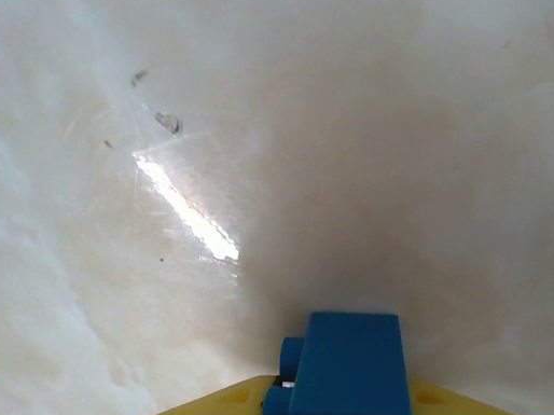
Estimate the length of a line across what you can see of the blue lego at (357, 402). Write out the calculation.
Actual size ≈ 2.5 cm
Opposite edges: (264, 402), (410, 402)
Apparent size = 410 − 264 = 146 px
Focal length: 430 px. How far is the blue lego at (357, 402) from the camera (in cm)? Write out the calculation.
Depth = focal length × actual size / apparent size = 430 × 2.5 / 146 = 7.4 cm
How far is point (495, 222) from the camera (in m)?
0.09
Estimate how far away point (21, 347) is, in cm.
10.6
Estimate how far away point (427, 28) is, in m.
0.07
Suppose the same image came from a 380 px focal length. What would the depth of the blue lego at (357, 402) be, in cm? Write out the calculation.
Depth = focal length × actual size / apparent size = 380 × 2.5 / 146 = 6.5 cm
